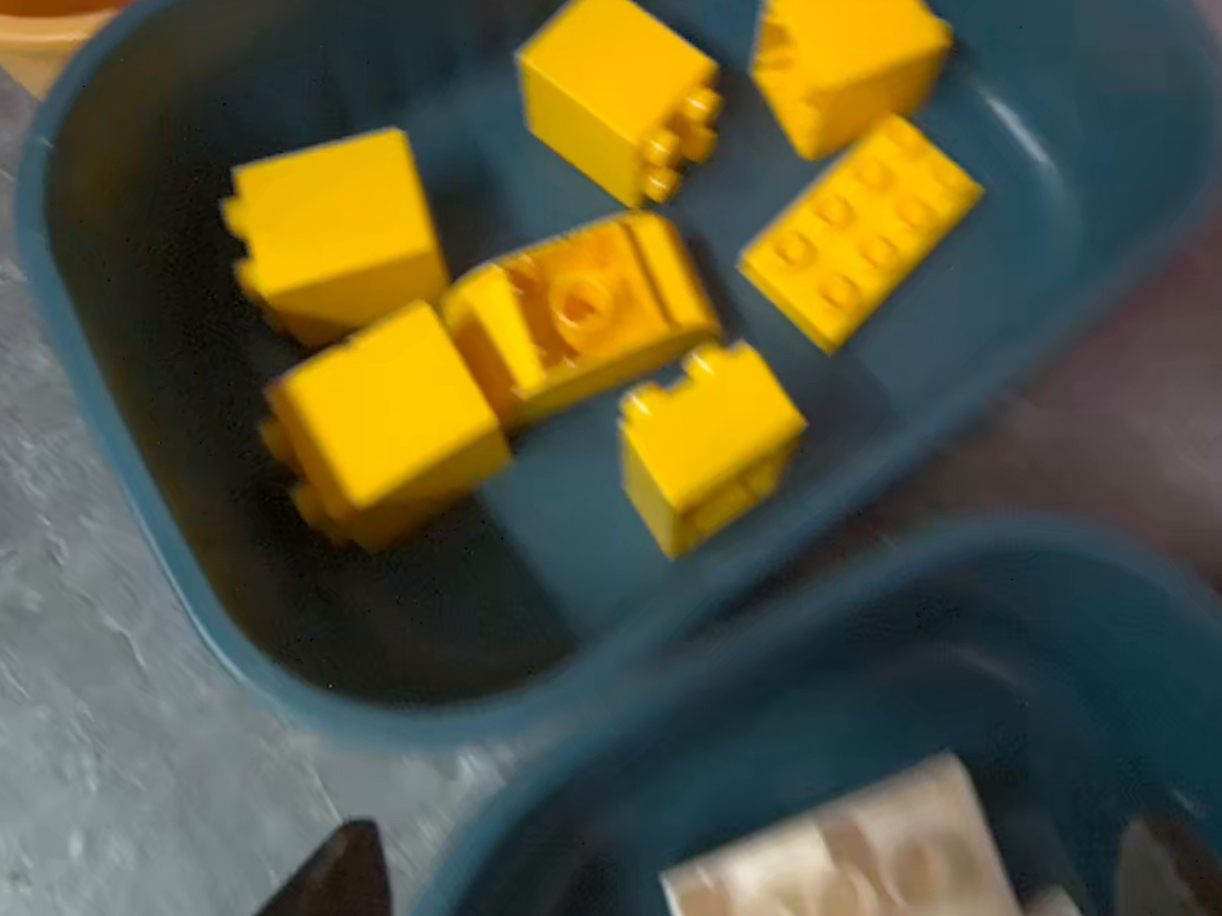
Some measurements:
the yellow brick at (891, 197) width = 3.4 cm.
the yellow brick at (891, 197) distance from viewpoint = 26.7 cm.
